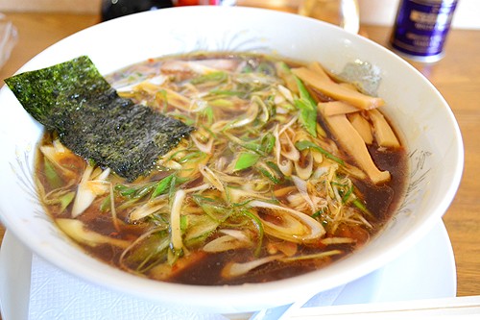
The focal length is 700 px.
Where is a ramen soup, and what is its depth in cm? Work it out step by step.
Pixel: (234, 174)
Edge pixels: (44, 203), (404, 151)
Size in pixels = √((404 − 44)² + (203 − 151)²) = 364 px
Physical size ≈ 16.4 cm
Distance from the camera = focal length × physical size ÷ size in pixels = 700 × 16.4 ÷ 364 = 31.5 cm
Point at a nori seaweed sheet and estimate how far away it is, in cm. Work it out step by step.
Pixel: (97, 117)
Edge pixels: (11, 77), (166, 152)
Size in pixels = √((166 − 11)² + (152 − 77)²) = 172 px
Physical size ≈ 8.3 cm
Distance from the camera = focal length × physical size ÷ size in pixels = 700 × 8.3 ÷ 172 = 33.8 cm
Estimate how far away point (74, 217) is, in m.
0.295
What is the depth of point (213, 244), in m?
0.286
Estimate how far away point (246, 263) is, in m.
0.279
